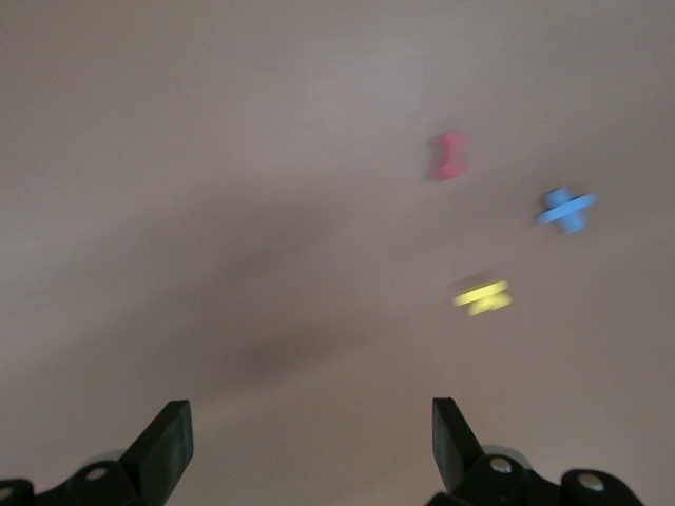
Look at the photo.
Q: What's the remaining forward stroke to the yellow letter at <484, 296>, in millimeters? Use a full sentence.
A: Looking down the gripper's axis, the fingertips are behind the yellow letter at <484, 296> by 164 millimeters.
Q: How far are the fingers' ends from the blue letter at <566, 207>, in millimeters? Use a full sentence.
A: From the end effector fingertips to the blue letter at <566, 207> it is 258 millimeters.
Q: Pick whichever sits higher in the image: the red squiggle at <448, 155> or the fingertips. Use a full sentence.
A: The red squiggle at <448, 155> is higher in the image.
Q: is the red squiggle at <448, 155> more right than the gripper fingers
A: yes
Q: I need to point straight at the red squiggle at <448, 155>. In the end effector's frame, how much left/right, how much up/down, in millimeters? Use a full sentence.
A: The sideways and vertical offset from the gripper's axis to the red squiggle at <448, 155> is 93 millimeters to the right and 116 millimeters up.
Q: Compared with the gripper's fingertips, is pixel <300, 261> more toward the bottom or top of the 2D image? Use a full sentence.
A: Pixel <300, 261> is closer to the top edge than the gripper's fingertips.
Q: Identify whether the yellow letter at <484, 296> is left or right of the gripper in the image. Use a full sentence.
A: Measured against the claw, the yellow letter at <484, 296> lies right.
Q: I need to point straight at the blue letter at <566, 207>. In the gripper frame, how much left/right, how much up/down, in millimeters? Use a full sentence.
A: In the gripper's frame, pointing the fingers straight at the blue letter at <566, 207> calls for a shift of 188 millimeters to the right and 79 millimeters up.
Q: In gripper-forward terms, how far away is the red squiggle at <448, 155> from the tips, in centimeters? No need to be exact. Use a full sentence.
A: The gripper's remaining advance to be level with the red squiggle at <448, 155> is 15 centimeters.
